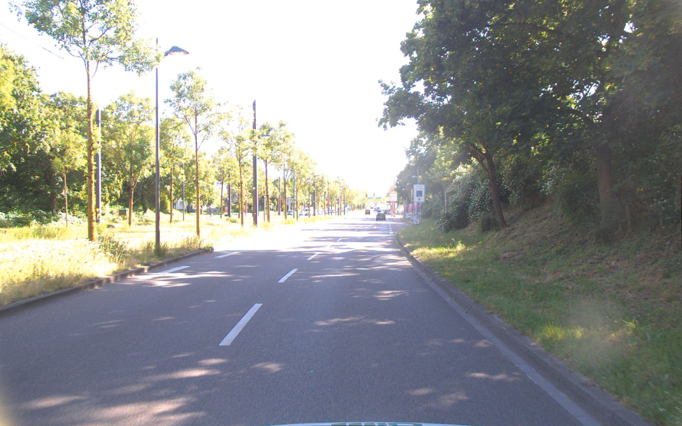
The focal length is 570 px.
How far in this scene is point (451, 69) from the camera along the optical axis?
44.0 feet

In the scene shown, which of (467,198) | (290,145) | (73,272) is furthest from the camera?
(290,145)

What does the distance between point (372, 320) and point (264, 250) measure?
48.6 ft

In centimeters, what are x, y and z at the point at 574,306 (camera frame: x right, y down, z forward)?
(313, 126, 786)

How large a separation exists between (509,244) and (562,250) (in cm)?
470

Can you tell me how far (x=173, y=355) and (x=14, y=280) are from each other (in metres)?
4.62

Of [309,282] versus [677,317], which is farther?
[309,282]

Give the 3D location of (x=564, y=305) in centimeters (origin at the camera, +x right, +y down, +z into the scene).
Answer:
(303, 127, 798)

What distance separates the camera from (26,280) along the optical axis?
947 cm

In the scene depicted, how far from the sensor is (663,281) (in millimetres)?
8313

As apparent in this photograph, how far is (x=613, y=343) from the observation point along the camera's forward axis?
5784 mm

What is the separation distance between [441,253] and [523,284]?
862 cm

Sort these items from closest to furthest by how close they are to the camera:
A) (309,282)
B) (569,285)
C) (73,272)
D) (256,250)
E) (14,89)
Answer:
(569,285) → (73,272) → (309,282) → (256,250) → (14,89)

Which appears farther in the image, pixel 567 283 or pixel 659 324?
pixel 567 283

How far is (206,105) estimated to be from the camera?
74.1 ft

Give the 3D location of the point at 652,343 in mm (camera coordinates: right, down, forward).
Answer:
(2963, 1239, 5555)

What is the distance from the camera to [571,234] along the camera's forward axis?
50.5ft

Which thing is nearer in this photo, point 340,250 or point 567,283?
point 567,283

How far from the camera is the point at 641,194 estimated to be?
13669 mm

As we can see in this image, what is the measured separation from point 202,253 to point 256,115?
19512 millimetres

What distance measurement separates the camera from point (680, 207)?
36.0 ft

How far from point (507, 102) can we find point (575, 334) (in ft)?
24.5

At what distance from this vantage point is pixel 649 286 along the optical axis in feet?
27.3
